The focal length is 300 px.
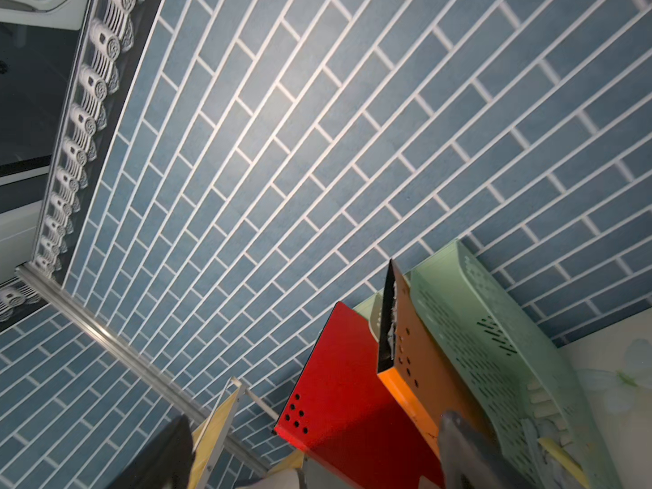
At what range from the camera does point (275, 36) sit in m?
0.45

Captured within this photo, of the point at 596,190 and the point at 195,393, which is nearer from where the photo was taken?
the point at 596,190

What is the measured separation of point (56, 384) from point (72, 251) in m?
0.33

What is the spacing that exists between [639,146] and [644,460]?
352 millimetres

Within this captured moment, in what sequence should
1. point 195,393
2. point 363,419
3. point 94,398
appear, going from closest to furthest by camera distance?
point 363,419
point 94,398
point 195,393

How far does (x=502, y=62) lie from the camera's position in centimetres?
39.1

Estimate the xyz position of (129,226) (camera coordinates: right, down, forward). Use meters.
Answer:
(-0.475, -0.038, 0.695)

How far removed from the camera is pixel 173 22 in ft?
1.56

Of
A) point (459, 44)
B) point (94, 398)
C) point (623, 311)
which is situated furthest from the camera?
point (94, 398)

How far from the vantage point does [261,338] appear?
29.27 inches

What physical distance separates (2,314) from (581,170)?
4.221 feet

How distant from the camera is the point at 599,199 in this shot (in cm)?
44.1

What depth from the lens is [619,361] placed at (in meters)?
0.47

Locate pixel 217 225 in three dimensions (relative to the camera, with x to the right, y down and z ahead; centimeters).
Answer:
(-23.3, -3.6, 63.1)

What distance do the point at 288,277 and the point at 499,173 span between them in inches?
16.15

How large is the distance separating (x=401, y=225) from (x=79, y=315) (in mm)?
959

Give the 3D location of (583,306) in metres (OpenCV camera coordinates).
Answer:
(0.414, 0.094, 0.515)

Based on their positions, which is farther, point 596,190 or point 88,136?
point 88,136

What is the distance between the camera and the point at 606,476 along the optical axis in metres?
0.35

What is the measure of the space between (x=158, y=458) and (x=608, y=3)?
521 millimetres

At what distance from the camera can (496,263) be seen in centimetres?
51.4

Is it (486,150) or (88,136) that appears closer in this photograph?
(486,150)

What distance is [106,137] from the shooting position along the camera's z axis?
598 millimetres
